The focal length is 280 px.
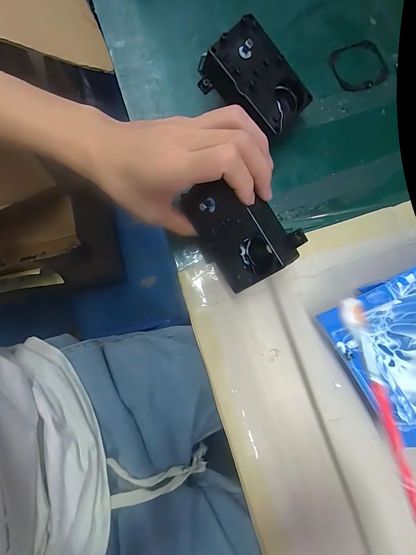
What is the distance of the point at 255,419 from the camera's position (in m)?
0.268

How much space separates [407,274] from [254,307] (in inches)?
5.06

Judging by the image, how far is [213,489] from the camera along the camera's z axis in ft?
1.547

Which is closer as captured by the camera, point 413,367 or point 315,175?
point 413,367

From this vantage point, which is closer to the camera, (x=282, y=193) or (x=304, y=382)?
(x=304, y=382)

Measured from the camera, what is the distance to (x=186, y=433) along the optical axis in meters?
0.446

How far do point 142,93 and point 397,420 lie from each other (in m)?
0.415

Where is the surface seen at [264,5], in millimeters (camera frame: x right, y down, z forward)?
(69, -334, 349)

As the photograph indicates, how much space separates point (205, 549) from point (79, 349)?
337 mm

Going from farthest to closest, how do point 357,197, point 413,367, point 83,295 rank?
point 83,295 > point 357,197 > point 413,367

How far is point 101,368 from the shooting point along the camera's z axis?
40.1 centimetres

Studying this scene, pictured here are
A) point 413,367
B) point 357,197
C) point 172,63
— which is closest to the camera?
point 413,367

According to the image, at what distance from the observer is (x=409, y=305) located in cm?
28.1

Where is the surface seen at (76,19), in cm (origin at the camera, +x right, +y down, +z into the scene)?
(-18.9, -37.0, 40.8)

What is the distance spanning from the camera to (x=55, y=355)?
0.404 meters

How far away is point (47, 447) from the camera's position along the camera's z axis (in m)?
0.331

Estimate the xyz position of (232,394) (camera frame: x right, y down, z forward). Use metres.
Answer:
(0.023, 0.112, 0.273)

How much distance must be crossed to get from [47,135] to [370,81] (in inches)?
14.07

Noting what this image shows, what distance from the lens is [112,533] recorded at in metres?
0.388

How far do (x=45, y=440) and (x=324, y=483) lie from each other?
0.304 metres

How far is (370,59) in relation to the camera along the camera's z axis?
340mm

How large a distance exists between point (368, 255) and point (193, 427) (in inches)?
14.16

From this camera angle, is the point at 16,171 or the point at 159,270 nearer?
the point at 16,171
